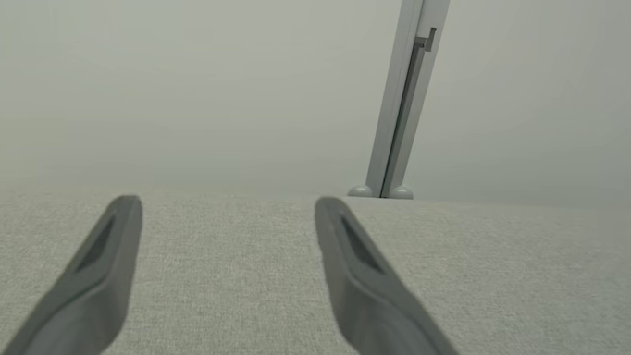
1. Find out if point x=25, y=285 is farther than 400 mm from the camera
no
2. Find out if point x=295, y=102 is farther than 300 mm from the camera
yes
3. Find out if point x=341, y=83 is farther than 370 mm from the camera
yes
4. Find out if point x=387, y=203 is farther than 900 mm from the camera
no
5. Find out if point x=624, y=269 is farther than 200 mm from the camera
yes
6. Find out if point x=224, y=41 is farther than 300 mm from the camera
yes
